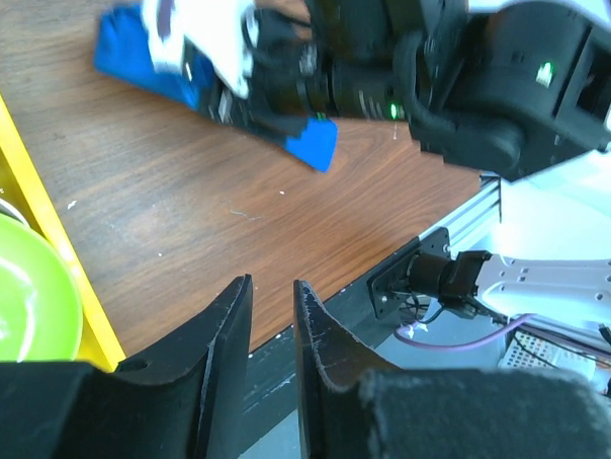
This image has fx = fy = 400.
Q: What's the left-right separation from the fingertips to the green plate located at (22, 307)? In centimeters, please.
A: The sideways correction needed to align the end effector with the green plate located at (22, 307) is 16.5 cm to the left.
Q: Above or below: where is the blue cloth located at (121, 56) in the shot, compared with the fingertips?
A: The blue cloth located at (121, 56) appears above the fingertips in the shot.
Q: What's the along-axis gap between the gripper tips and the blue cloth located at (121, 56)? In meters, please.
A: Along the tool axis, the blue cloth located at (121, 56) sits beyond the tool tip by 0.208 m.
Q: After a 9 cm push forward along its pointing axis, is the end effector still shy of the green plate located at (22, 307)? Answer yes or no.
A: No.
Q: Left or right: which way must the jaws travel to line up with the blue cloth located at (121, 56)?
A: Relative to the gripper, the blue cloth located at (121, 56) is on the left.
